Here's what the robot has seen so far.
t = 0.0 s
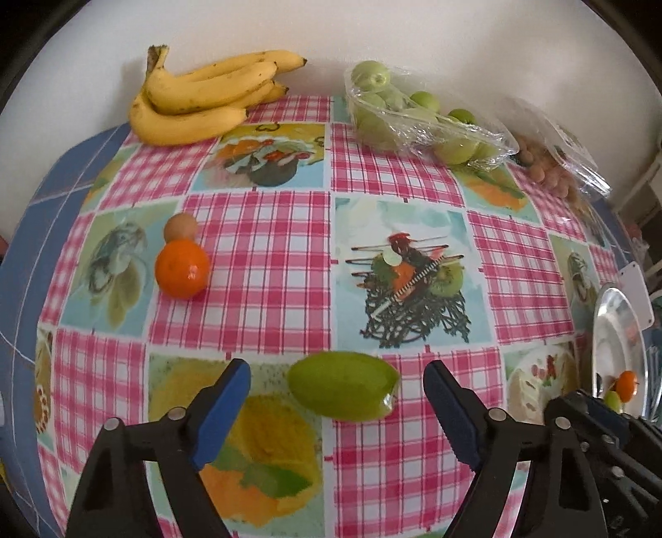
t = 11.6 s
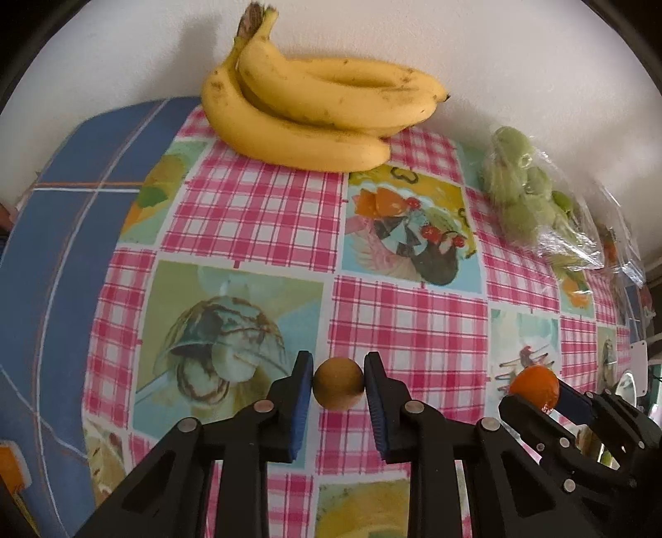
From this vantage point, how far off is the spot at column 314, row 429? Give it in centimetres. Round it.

~13 cm

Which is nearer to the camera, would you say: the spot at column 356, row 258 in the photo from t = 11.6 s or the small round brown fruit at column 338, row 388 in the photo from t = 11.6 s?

the small round brown fruit at column 338, row 388 in the photo from t = 11.6 s

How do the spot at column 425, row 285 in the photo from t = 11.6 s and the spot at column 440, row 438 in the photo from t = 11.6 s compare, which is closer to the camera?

the spot at column 440, row 438 in the photo from t = 11.6 s

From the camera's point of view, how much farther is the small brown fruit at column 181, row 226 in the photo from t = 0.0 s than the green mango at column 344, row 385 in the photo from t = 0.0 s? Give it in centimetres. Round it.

~3 cm

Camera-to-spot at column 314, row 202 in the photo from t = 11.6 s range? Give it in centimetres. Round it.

~18 cm

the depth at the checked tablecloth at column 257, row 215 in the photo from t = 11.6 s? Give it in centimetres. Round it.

~16 cm

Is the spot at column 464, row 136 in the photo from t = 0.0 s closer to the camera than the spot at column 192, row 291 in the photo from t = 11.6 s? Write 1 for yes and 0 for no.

0

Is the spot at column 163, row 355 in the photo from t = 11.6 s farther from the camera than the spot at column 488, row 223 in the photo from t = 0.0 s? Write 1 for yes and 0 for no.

0

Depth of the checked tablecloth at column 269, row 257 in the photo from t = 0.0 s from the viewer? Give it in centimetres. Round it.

~16 cm

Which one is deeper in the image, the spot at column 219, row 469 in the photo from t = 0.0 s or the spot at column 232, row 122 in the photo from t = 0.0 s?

the spot at column 232, row 122 in the photo from t = 0.0 s

